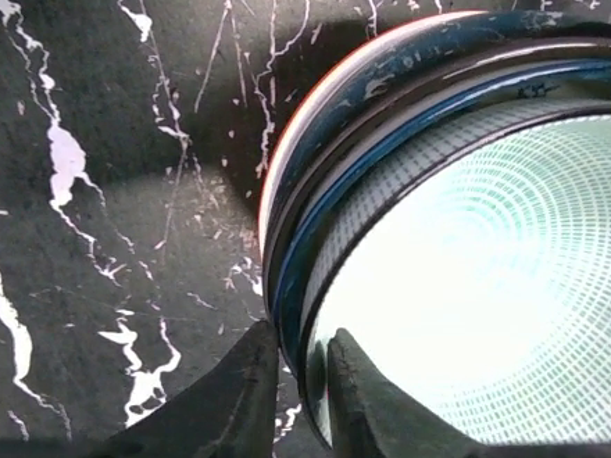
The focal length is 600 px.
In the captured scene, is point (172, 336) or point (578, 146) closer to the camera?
point (578, 146)

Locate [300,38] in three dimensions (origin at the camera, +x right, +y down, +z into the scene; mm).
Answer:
(-2, -64, 206)

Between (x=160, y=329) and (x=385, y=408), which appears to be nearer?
(x=385, y=408)

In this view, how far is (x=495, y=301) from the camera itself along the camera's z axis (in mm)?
177

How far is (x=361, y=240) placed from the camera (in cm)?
11.4

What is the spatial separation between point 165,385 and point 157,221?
0.072 m

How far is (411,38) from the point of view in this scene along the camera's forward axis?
0.436 ft

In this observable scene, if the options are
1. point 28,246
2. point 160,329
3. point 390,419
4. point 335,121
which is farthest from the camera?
point 160,329

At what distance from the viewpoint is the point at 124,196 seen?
21.2cm

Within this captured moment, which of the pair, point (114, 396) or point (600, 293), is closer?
point (600, 293)

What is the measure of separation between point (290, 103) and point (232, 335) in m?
0.096

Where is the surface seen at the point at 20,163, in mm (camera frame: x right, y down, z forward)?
(-94, -22, 200)

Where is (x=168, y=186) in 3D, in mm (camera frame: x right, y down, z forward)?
(-48, -15, 215)

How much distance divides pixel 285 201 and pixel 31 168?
111 mm

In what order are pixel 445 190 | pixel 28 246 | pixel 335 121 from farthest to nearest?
pixel 28 246
pixel 445 190
pixel 335 121

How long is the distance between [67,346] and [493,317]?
15.7cm

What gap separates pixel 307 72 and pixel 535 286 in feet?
0.341

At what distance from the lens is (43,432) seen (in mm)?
240

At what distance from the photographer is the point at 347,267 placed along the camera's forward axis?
117 millimetres

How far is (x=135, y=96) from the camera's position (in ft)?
0.658

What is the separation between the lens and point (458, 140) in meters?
0.111

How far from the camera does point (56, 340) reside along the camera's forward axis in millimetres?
226

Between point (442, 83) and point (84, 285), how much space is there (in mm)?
158
